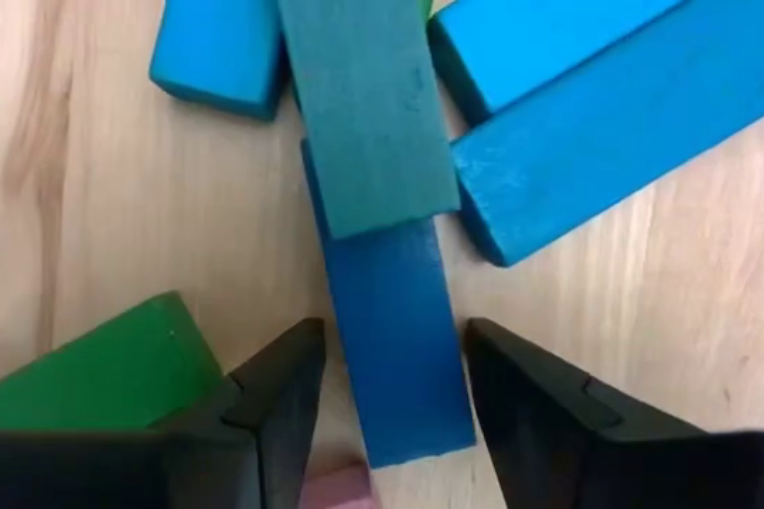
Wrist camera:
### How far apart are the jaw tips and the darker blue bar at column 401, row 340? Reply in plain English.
Something like 2.0 cm.

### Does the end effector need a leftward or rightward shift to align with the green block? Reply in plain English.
Going by the photo, left.

